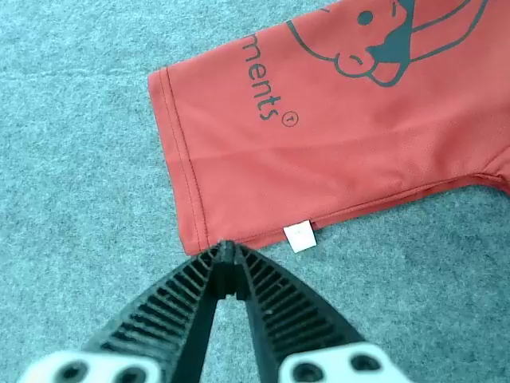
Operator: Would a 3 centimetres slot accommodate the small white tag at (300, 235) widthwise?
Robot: yep
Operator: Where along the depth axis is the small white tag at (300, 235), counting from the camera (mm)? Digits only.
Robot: 232
